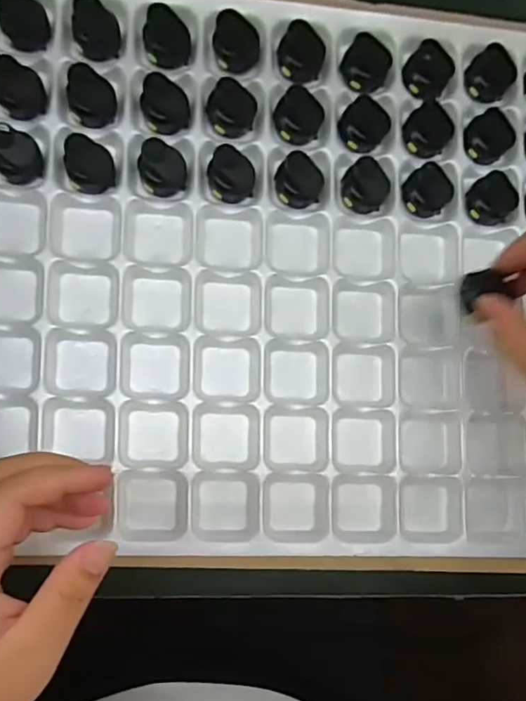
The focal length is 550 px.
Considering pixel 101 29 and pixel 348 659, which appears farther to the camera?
pixel 348 659

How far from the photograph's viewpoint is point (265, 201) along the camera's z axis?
14.73 inches

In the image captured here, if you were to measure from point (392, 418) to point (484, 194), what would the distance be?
165 millimetres

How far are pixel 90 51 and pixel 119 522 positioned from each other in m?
0.297

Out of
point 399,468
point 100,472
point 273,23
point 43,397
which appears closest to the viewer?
point 100,472

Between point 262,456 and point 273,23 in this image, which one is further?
point 273,23

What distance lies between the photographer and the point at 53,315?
33.6 cm

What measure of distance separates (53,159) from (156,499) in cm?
21.8

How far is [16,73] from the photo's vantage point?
0.354 m

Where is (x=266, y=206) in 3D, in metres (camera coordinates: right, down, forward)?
(0.000, -0.086, 0.373)

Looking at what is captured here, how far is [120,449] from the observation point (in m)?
0.320

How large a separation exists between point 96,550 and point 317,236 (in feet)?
0.825

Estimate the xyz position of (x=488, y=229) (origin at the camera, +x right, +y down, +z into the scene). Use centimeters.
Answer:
(15.1, -7.5, 40.4)

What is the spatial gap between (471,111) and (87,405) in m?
0.324

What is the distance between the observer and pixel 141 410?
0.333 m

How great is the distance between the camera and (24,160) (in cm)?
34.4

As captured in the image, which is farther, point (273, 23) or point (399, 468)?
point (273, 23)

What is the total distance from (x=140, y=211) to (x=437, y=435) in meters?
0.241

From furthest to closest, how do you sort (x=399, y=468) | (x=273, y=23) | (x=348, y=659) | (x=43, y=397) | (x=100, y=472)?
(x=348, y=659) → (x=273, y=23) → (x=399, y=468) → (x=43, y=397) → (x=100, y=472)

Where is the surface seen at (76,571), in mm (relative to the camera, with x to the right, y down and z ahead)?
(-76, 91, 206)

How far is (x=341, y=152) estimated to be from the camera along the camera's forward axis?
0.390 meters

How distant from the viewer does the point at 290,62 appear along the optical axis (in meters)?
0.401

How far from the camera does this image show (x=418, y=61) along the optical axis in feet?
1.354
